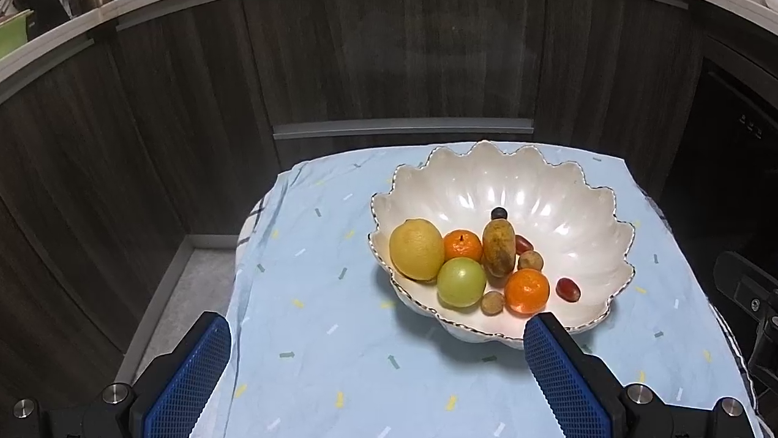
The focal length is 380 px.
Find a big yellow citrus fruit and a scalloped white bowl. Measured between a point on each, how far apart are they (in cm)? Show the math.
Big yellow citrus fruit: pixel (413, 243), depth: about 35.6 cm
Scalloped white bowl: pixel (570, 221), depth: about 41.4 cm
Difference across the image: about 20.0 cm
Depth difference = 41.4 - 35.6 = 5.8 cm
Distance = sqrt(difference across the image^2 + depth difference^2) = sqrt(20.0^2 + 5.8^2) = 20.8 cm
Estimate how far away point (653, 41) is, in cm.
57.9
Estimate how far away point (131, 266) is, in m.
0.806
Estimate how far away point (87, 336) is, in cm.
61.8
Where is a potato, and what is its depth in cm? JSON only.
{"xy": [498, 234], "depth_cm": 36.5}
